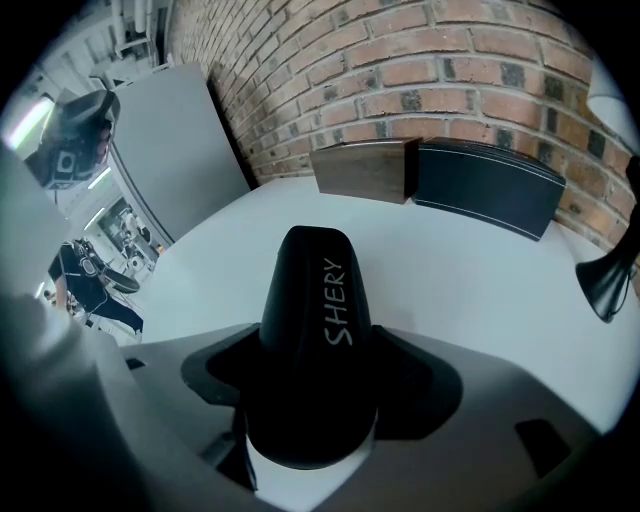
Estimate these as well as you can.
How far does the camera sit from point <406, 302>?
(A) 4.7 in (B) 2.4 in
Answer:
A
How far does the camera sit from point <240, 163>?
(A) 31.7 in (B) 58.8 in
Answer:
A
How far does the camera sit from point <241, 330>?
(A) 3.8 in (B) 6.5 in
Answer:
A
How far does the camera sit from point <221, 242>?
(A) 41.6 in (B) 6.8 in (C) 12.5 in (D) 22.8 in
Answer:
C
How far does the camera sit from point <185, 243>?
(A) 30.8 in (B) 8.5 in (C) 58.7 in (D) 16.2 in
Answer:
D
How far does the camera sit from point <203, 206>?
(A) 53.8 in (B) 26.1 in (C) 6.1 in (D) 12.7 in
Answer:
B
